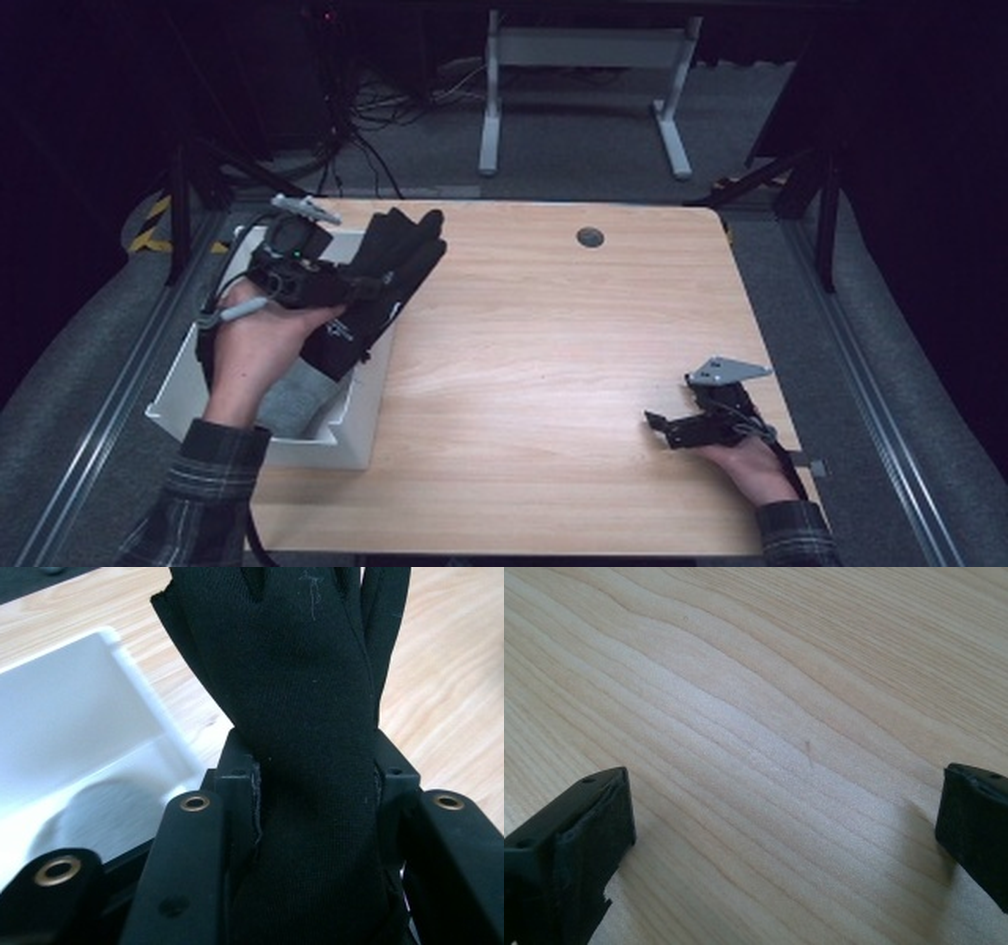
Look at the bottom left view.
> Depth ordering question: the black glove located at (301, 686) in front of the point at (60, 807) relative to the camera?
yes
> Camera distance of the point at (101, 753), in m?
0.302 m
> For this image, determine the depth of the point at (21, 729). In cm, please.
23.2 cm
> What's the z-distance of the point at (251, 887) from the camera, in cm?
8.9 cm
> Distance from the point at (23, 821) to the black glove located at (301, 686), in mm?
308 mm
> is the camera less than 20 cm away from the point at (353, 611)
yes
